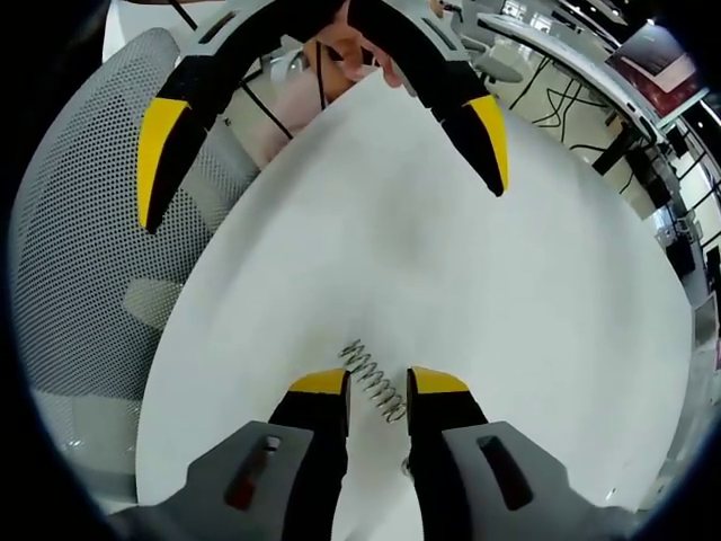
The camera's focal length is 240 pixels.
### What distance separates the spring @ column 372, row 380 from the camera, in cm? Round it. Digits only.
13

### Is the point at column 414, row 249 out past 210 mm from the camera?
Nope.

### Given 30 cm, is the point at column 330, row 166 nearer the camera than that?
Yep.

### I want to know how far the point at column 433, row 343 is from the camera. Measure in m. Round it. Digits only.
0.14

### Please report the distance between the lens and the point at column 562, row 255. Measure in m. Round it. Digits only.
0.17

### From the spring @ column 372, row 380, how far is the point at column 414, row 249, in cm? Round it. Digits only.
9

